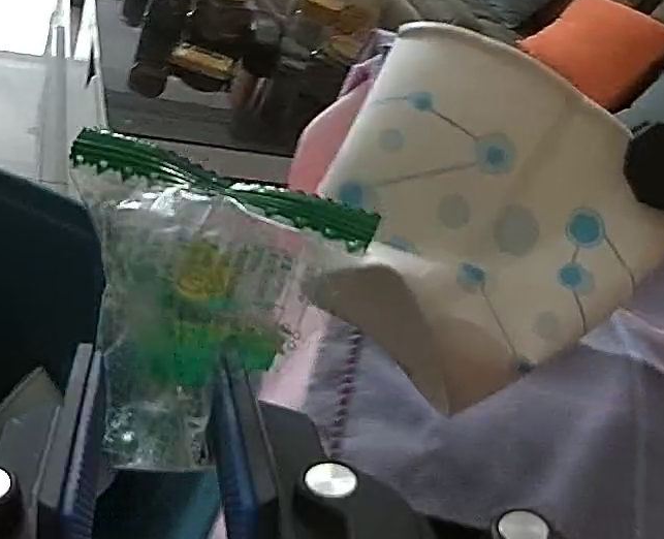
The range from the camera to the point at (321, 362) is 20.0 cm.
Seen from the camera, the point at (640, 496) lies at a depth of 21.4 cm.
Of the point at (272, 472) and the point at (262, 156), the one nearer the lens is the point at (272, 472).
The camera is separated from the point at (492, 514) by 17.5 cm.
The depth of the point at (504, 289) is 13.6 cm.
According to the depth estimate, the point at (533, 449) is 20.0 cm from the camera.
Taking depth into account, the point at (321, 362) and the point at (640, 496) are 13.9 cm apart.
